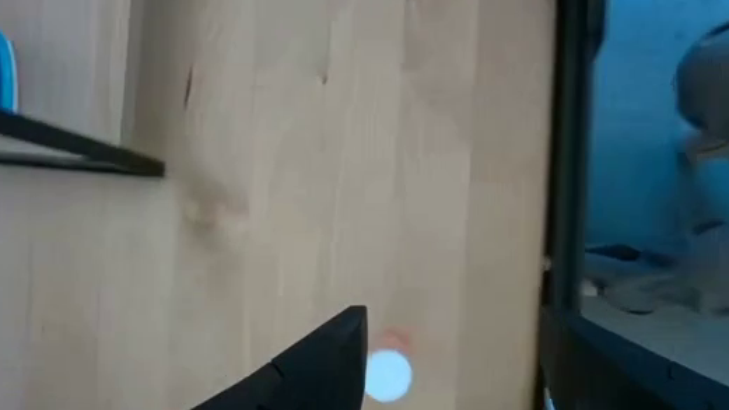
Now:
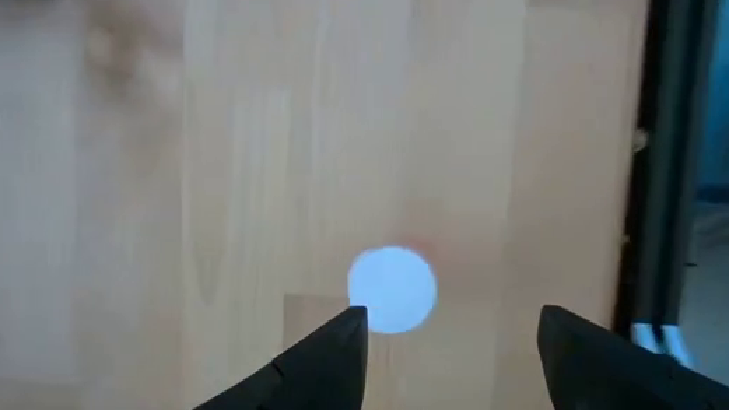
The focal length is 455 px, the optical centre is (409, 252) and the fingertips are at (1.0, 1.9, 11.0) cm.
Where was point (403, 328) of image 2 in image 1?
[391, 398]
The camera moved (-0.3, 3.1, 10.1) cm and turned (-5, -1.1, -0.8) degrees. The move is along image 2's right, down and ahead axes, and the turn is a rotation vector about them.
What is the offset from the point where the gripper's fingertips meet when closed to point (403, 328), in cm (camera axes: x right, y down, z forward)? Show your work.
Same point in image 1: (391, 398)
Lens distortion: small
Corrected for the turn = (391, 398) rotated by (5, 1.1, 0.8) degrees = (398, 355)
Parallax in y = 355 - 328 = 27 px
Pixels from centre = 355 - 252 = 103 px
Depth = (focal length × move down - pixels from centre × move ahead) / parallax = (455 × 3.1 - 103 × 10.1) / 27 = (1410.5 - 1040.3) / 27 = 370.2 / 27 = 13.7 cm
Right of the camera = (x - centre x) × depth / focal length = (403 - 409) × 13.7 / 455 = -0.2 cm
Down from the camera = (y - centre y) × depth / focal length = (328 - 252) × 13.7 / 455 = 2.3 cm
From the fingertips = (right, down, depth) - fingertips = (-0.2, 2.3, 13.7) - (1.0, 1.9, 11.0) = (-1.2, 0.4, 2.7) cm
Would closing now pinch that exact spot? no
